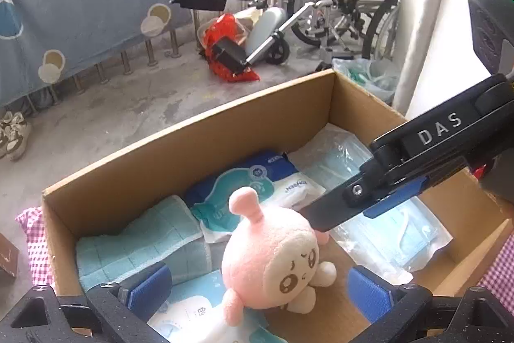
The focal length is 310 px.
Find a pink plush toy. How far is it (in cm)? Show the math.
Location: (273, 258)
Edge pixels: (223, 256), (319, 253)
Span in the image = √((319 - 223)² + (256 - 253)²) = 96 px
True span ≈ 7.8 cm
Distance = focal length · true span / span in the image = 310 · 7.8 / 96 = 25.2 cm
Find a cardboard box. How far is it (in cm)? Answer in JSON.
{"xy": [193, 139], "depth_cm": 29.8}
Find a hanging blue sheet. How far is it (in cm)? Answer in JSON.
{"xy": [33, 7], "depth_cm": 87.6}
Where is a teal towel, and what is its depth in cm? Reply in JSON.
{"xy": [140, 242], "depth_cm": 27.3}
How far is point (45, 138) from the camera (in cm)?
114.7
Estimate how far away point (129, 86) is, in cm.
135.5
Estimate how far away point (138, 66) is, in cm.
146.2
